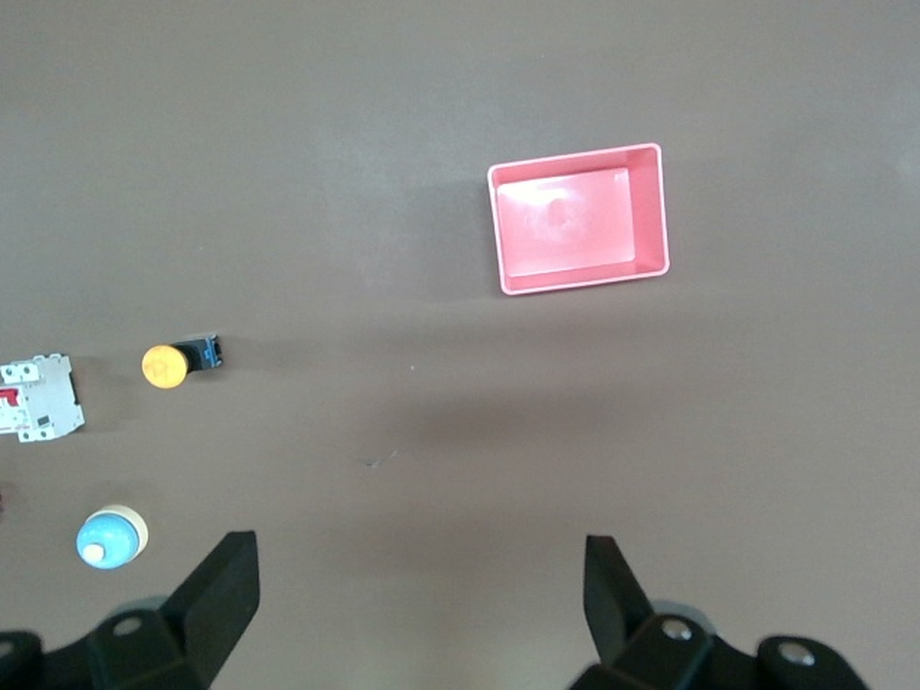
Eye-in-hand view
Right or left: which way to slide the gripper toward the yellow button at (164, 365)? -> Left
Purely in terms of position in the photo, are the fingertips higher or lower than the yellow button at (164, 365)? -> Lower
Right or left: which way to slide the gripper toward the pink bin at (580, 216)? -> Right
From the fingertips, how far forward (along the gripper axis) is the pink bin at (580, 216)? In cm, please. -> 38.6 centimetres
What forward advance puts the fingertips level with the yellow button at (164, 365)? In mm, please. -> 326 millimetres
